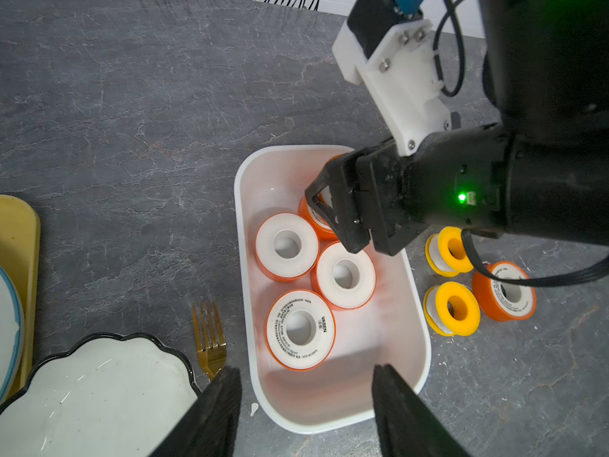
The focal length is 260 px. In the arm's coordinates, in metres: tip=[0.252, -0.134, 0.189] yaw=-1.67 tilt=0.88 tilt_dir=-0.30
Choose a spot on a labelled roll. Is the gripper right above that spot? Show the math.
Labelled roll: at (300, 328)
Spot straight below the gripper: (265, 353)
Offset right in the image: about 0.033 m
Offset up in the image: about 0.022 m
Image right, in the arm's axes = (cos(yaw), sin(yaw)) = (cos(-1.67), sin(-1.67)) = (-0.099, -0.995)
Image up, in the arm's axes = (-sin(yaw), cos(yaw)) = (0.995, -0.099)
Move = offset right * image right + offset up * image up = 0.033 * (-0.099, -0.995) + 0.022 * (0.995, -0.099) = (0.019, -0.035) m
Goal = tip + move = (0.252, -0.134) + (0.019, -0.035) = (0.271, -0.169) m
Length of the move = sqrt(0.019^2 + (-0.035)^2) = 0.040 m
Lined up (within 0.02 m)? 0.040 >= 0.02, so no
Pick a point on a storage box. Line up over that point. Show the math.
Storage box: at (244, 245)
Spot straight below the gripper: (265, 353)
Offset right in the image: about -0.028 m
Offset up in the image: about 0.087 m
Image right, in the arm's axes = (cos(yaw), sin(yaw)) = (cos(-1.67), sin(-1.67)) = (-0.099, -0.995)
Image up, in the arm's axes = (-sin(yaw), cos(yaw)) = (0.995, -0.099)
Move = offset right * image right + offset up * image up = -0.028 * (-0.099, -0.995) + 0.087 * (0.995, -0.099) = (0.089, 0.019) m
Goal = tip + move = (0.252, -0.134) + (0.089, 0.019) = (0.341, -0.115) m
Length of the move = sqrt(0.089^2 + 0.019^2) = 0.091 m
Already lined up (within 0.02 m)? 0.091 >= 0.02, so no
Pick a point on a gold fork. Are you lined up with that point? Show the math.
Gold fork: at (209, 336)
Spot straight below the gripper: (265, 353)
Offset right in the image: about -0.056 m
Offset up in the image: about 0.016 m
Image right, in the arm's axes = (cos(yaw), sin(yaw)) = (cos(-1.67), sin(-1.67)) = (-0.099, -0.995)
Image up, in the arm's axes = (-sin(yaw), cos(yaw)) = (0.995, -0.099)
Move = offset right * image right + offset up * image up = -0.056 * (-0.099, -0.995) + 0.016 * (0.995, -0.099) = (0.021, 0.054) m
Goal = tip + move = (0.252, -0.134) + (0.021, 0.054) = (0.273, -0.080) m
Length of the move = sqrt(0.021^2 + 0.054^2) = 0.058 m
Lined up (within 0.02 m)? 0.058 >= 0.02, so no
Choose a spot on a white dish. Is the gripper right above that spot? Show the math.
White dish: at (101, 395)
Spot straight below the gripper: (265, 353)
Offset right in the image: about -0.137 m
Offset up in the image: about -0.028 m
Image right, in the arm's axes = (cos(yaw), sin(yaw)) = (cos(-1.67), sin(-1.67)) = (-0.099, -0.995)
Image up, in the arm's axes = (-sin(yaw), cos(yaw)) = (0.995, -0.099)
Move = offset right * image right + offset up * image up = -0.137 * (-0.099, -0.995) + (-0.028) * (0.995, -0.099) = (-0.014, 0.139) m
Goal = tip + move = (0.252, -0.134) + (-0.014, 0.139) = (0.238, 0.005) m
Length of the move = sqrt((-0.014)^2 + 0.139^2) = 0.140 m
Lined up (within 0.02 m)? 0.140 >= 0.02, so no
